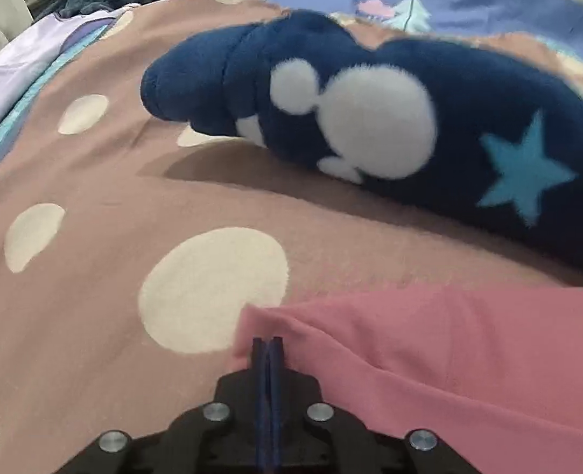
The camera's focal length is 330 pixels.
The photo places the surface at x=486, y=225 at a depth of 16 centimetres.
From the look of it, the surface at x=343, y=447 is 7 centimetres from the camera.
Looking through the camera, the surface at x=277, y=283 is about 15 centimetres away.
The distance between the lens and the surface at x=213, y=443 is 7 centimetres.
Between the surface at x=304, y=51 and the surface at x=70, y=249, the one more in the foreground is the surface at x=304, y=51.
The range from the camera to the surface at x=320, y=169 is 20 centimetres.
